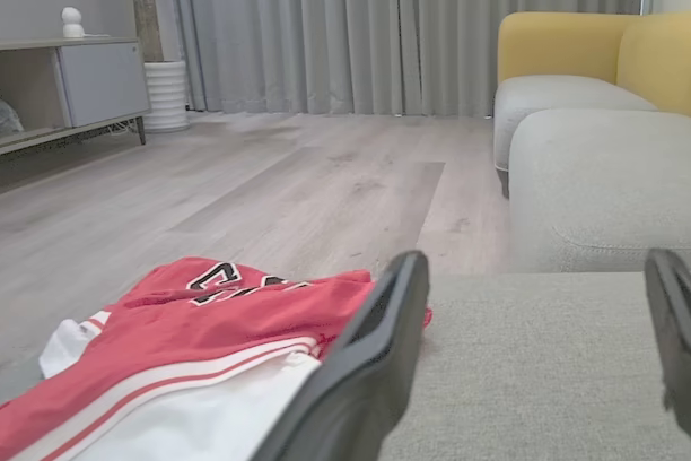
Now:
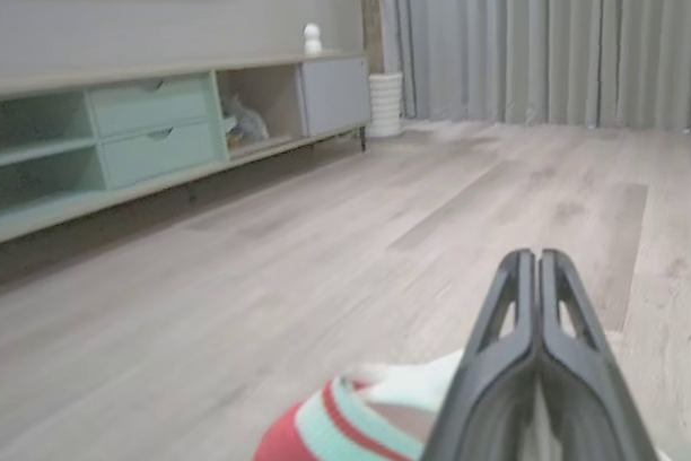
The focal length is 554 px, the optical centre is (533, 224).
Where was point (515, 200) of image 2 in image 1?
[312, 181]
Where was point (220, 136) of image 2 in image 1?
out of view
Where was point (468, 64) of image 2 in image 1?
[262, 54]
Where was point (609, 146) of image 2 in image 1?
[412, 131]
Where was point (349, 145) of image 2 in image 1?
[126, 138]
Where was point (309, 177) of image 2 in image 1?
[79, 172]
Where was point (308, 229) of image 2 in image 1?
[79, 220]
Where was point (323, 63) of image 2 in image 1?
[85, 48]
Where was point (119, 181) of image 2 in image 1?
out of view
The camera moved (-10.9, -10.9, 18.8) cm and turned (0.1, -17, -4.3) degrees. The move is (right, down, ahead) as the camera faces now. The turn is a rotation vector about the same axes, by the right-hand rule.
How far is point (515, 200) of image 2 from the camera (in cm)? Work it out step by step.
Same point in image 1: (312, 181)
Lens distortion: small
Corrected for the turn = (312, 181) rotated by (-0.1, 17, 4.3) degrees = (490, 175)
Shift in x = 490 - 515 = -25 px
Pixels from centre = 490 - 533 = -43 px
Depth = (focal length * move right - pixels from centre * move ahead) / shift = (554 * (-10.9) - (-43) * 18.8) / (-25) = (-6038.6 - (-808.4)) / (-25) = -5230.2 / (-25) = 209.2 cm
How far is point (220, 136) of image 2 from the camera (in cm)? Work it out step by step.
Same point in image 1: out of view, so can't triangulate
Depth: about 187.5 cm
